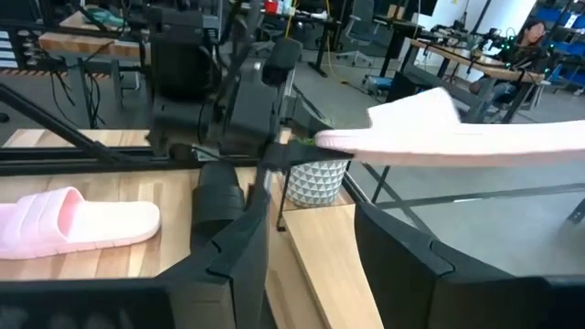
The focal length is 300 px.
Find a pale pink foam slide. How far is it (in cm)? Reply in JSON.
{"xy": [53, 224], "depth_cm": 42.1}
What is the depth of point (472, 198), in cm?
242.8
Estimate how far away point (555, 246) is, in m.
2.08
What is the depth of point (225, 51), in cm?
27.2
